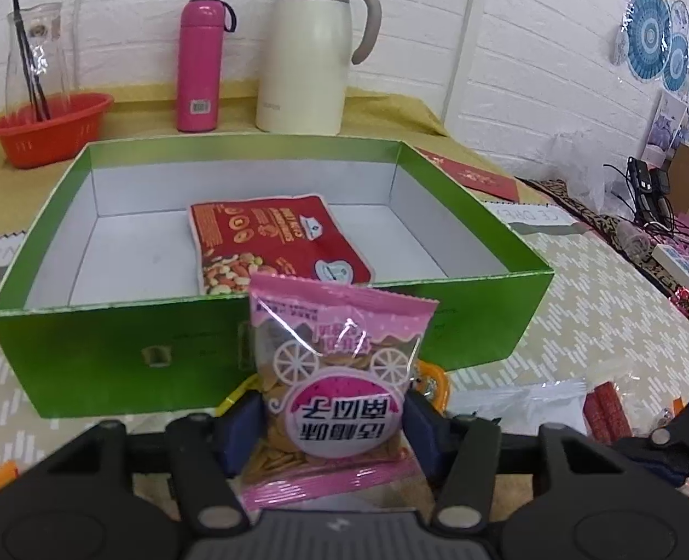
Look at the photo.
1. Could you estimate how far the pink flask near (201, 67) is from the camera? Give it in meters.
around 0.489 m
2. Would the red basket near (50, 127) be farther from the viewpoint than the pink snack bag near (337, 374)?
yes
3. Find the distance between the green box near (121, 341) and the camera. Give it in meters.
around 0.145 m
